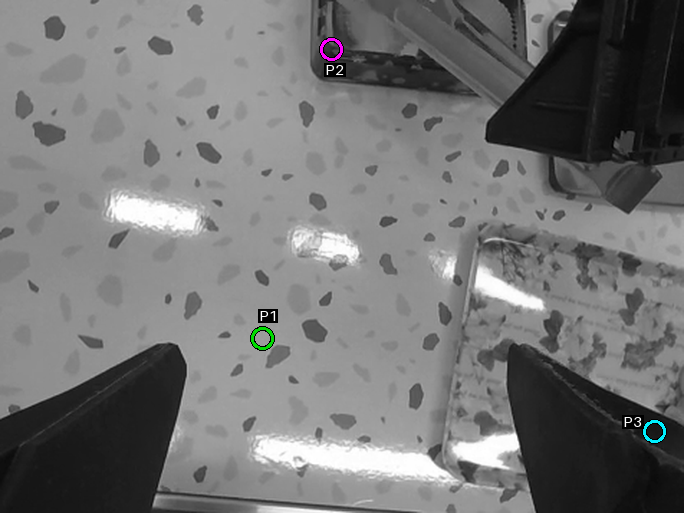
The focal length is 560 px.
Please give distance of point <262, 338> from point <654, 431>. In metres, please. 0.367 metres
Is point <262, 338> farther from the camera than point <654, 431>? yes
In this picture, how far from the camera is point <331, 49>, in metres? 0.419 metres
